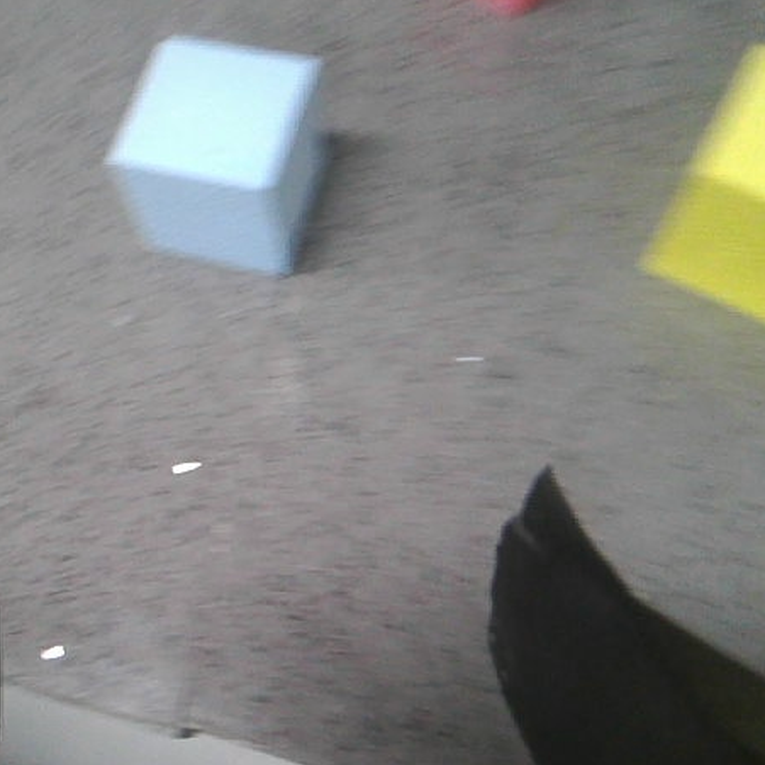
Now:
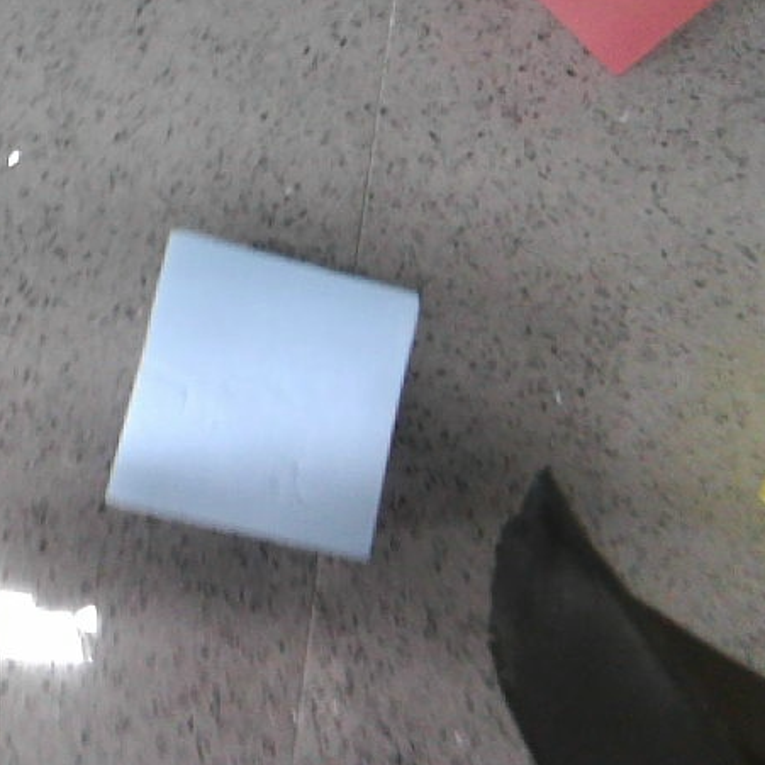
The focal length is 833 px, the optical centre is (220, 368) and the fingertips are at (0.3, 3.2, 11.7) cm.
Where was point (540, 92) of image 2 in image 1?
[453, 30]
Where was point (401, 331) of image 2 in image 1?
[300, 77]
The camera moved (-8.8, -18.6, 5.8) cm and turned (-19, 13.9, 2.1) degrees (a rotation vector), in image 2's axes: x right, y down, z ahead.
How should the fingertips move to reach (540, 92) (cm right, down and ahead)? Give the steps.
Same point in image 1: (453, 30)
Lens distortion: small
Corrected for the turn = (453, 30) rotated by (19, -13.9, -2.1) degrees = (251, -341)
Disparity in y = -341 - 92 = -433 px
Pixels from centre = -341 - 368 = -709 px
Depth = (focal length * move down - pixels from centre * move ahead) / disparity = (833 * (-18.6) - (-709) * 5.8) / (-433) = (-15493.8 - (-4112.2)) / (-433) = -11381.6 / (-433) = 26.3 cm
Right of the camera ≈ 10.0 cm
Down from the camera ≈ -8.6 cm
Offset = (right, down, depth) - fingertips = (10.0, -8.6, 26.3) - (0.3, 3.2, 11.7) = (9.7, -11.8, 14.6) cm
Would closing now pinch that exact spot? no
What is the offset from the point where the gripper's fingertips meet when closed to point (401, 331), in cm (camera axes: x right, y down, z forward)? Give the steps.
Same point in image 1: (300, 77)
Lens distortion: small
Corrected for the turn = (300, 77) rotated by (19, -13.9, -2.1) degrees = (71, -294)
Disparity in y = -294 - 331 = -625 px
Pixels from centre = -294 - 368 = -662 px
Depth = (focal length * move down - pixels from centre * move ahead) / disparity = (833 * (-18.6) - (-662) * 5.8) / (-625) = (-15493.8 - (-3839.6)) / (-625) = -11654.2 / (-625) = 18.6 cm
Right of the camera = (x - centre x) * depth / focal length = (401 - 220) * 18.6 / 833 = 4.0 cm
Down from the camera = (y - centre y) * depth / focal length = (331 - 368) * 18.6 / 833 = -0.8 cm
Offset = (right, down, depth) - fingertips = (4.0, -0.8, 18.6) - (0.3, 3.2, 11.7) = (3.7, -4.0, 6.9) cm
Would closing now pinch that exact spot? no
